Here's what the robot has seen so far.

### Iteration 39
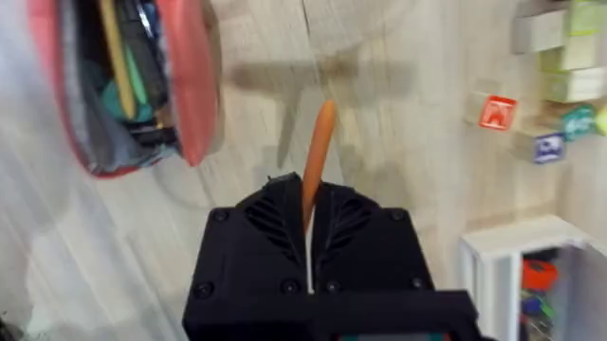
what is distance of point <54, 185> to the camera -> 32 centimetres
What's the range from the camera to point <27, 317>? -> 36 centimetres

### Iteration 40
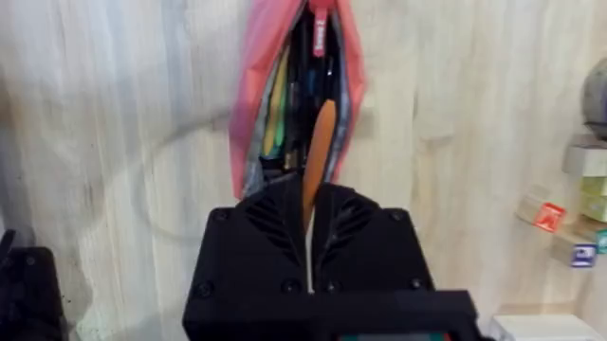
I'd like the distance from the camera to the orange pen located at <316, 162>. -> 19 centimetres
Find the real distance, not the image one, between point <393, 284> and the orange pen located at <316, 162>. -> 8 centimetres

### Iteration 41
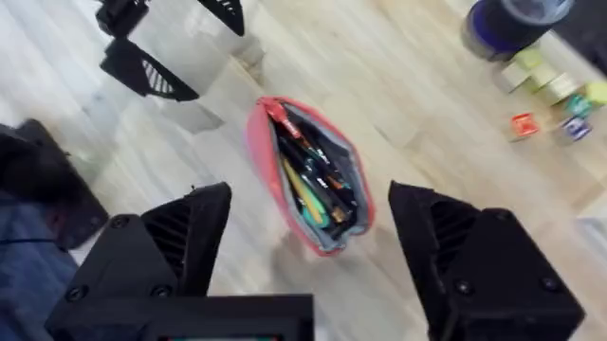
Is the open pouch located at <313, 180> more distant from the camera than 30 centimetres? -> yep
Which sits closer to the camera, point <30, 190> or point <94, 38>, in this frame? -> point <30, 190>

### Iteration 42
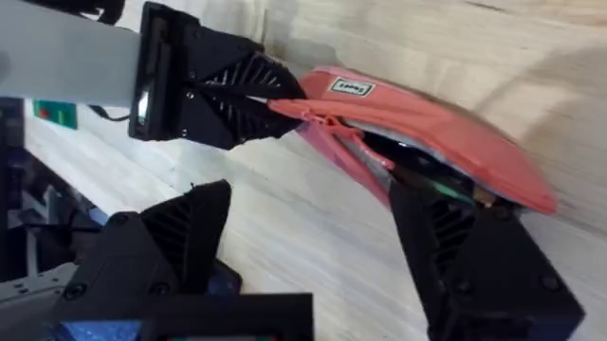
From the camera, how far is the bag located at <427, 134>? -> 22 centimetres
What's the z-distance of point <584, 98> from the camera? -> 25 centimetres
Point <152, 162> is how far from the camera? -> 54 centimetres

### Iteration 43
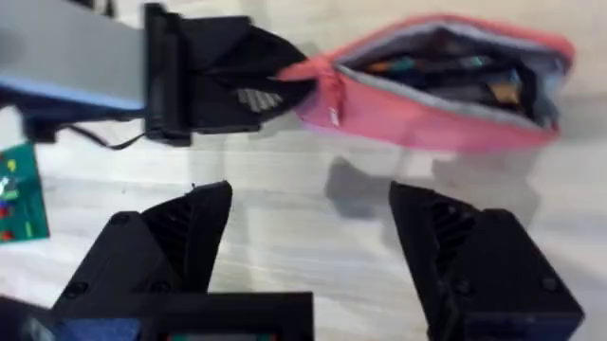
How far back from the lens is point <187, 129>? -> 26 centimetres
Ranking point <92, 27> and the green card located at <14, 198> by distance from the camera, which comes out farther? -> the green card located at <14, 198>
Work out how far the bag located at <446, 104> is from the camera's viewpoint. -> 24 centimetres

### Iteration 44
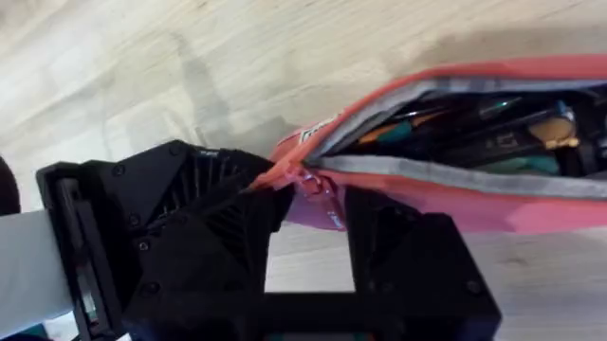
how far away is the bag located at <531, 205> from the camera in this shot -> 18 centimetres
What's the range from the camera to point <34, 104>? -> 44 centimetres
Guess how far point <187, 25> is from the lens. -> 32 centimetres
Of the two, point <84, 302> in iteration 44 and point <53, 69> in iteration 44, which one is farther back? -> point <53, 69> in iteration 44
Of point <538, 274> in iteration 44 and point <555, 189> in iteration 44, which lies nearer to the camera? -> point <555, 189> in iteration 44
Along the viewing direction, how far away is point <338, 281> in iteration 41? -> 47 centimetres
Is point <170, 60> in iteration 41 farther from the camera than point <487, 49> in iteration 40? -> yep
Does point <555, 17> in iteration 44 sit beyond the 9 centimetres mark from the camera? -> yep
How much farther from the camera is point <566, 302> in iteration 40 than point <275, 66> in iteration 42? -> 17 centimetres
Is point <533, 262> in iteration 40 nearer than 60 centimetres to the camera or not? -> yep
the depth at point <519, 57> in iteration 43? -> 25 centimetres
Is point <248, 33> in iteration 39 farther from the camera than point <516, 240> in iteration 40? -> nope
